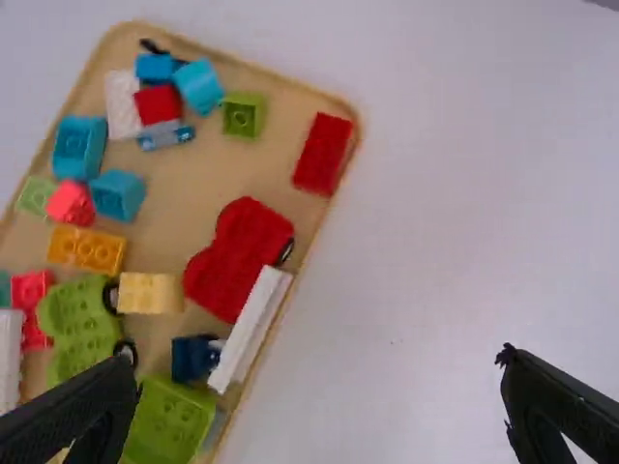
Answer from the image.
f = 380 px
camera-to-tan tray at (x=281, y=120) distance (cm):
34
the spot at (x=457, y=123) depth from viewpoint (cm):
33
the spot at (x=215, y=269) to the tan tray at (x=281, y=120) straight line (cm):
14
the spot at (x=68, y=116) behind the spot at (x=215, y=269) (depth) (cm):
5
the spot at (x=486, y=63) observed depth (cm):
34
